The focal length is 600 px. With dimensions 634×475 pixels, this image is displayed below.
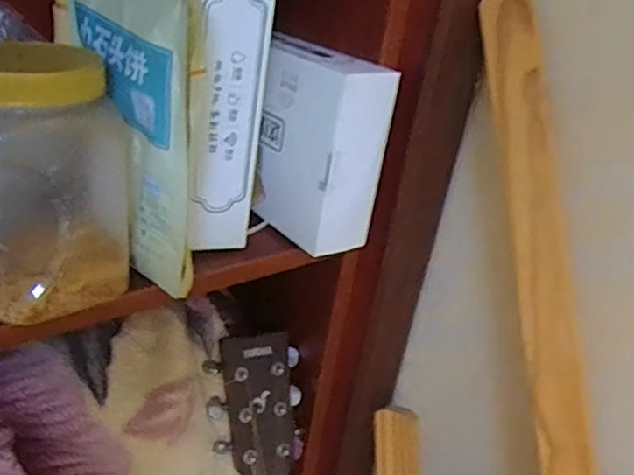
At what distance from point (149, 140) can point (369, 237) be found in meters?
0.23

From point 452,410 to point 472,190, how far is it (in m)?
0.22

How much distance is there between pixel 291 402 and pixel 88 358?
0.22m

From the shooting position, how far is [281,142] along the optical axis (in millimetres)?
514

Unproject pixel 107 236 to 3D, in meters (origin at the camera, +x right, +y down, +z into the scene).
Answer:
(-0.142, -0.001, 0.396)

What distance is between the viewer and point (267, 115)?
0.51 m

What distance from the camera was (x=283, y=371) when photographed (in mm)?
629

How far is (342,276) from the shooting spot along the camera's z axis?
22.77 inches

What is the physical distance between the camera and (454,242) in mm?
568

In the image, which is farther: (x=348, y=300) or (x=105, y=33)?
(x=348, y=300)

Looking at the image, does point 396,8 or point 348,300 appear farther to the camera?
point 348,300

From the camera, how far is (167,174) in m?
0.39

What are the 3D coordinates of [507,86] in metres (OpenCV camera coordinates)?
(0.138, -0.110, 0.451)

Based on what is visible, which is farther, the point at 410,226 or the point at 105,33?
the point at 410,226

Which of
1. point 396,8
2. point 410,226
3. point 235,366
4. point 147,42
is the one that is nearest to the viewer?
point 147,42

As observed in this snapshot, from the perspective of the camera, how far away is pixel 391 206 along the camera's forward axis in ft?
1.72

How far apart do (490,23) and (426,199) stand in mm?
155

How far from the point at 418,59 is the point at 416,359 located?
312 mm

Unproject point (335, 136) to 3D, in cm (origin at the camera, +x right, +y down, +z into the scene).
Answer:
(1.4, -7.7, 45.8)

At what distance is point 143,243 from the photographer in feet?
1.41

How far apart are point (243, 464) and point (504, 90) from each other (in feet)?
1.40

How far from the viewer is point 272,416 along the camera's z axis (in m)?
0.62

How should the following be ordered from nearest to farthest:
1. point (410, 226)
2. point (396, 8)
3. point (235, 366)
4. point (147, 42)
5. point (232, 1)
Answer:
1. point (147, 42)
2. point (232, 1)
3. point (396, 8)
4. point (410, 226)
5. point (235, 366)
